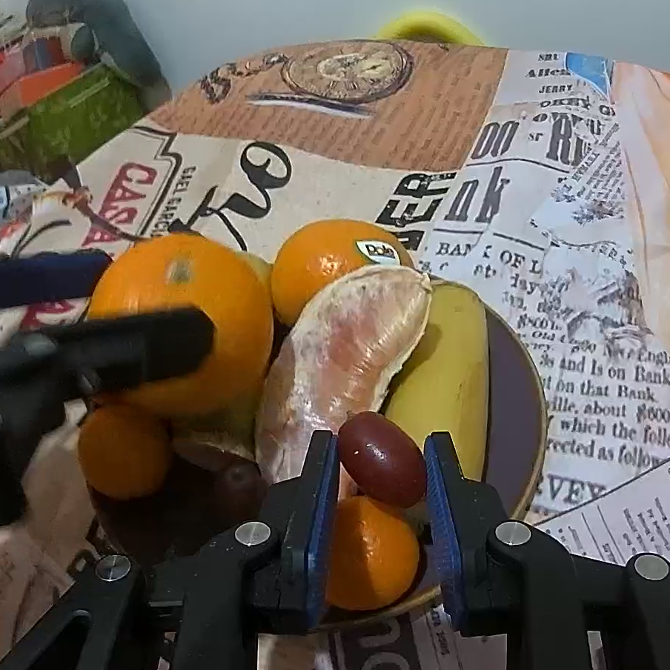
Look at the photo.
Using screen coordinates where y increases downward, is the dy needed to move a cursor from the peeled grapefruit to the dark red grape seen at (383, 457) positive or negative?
positive
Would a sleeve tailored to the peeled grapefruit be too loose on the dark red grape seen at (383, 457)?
yes
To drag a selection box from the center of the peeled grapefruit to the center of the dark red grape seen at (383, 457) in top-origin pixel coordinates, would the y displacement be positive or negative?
positive
